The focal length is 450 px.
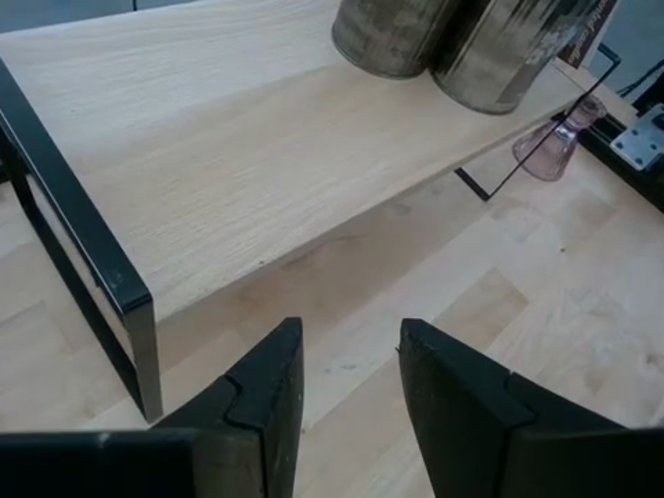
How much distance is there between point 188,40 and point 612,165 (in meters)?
0.563

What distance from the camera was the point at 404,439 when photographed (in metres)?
0.336

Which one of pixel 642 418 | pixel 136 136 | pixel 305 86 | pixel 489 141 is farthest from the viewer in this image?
pixel 642 418

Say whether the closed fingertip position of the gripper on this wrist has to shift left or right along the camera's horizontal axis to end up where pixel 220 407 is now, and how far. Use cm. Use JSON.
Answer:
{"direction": "left", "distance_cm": 2.0}

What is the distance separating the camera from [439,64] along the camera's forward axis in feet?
1.070

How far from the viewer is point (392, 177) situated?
26.8 centimetres

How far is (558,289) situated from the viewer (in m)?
0.463

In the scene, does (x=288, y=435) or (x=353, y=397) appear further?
(x=353, y=397)

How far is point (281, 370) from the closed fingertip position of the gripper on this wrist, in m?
0.036

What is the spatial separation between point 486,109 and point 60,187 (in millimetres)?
278

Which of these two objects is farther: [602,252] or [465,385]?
[602,252]

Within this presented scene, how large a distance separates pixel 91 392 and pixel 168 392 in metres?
0.049

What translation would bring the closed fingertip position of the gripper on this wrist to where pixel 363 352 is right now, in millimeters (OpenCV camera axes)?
(21, 63, 255)

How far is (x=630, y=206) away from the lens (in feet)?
1.888

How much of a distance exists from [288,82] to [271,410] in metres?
0.258

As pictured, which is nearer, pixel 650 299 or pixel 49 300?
pixel 49 300

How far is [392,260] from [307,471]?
0.649 ft

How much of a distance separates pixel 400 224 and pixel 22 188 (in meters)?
0.328

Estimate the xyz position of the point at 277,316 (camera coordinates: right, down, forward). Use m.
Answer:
(-0.045, 0.054, 0.359)

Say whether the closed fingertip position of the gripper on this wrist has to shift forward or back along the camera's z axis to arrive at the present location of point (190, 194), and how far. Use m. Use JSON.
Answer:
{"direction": "forward", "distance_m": 0.111}

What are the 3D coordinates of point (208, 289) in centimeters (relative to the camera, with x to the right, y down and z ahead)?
(-5.5, 1.8, 19.7)

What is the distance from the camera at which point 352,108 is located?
29.1 centimetres

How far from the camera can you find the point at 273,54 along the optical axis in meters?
0.297

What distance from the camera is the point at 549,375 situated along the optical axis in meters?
0.404

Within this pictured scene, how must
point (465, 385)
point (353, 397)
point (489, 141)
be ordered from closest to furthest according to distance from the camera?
point (465, 385)
point (489, 141)
point (353, 397)

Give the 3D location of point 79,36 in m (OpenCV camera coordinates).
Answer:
(-0.149, -0.125, 0.255)

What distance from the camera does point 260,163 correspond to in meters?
0.244
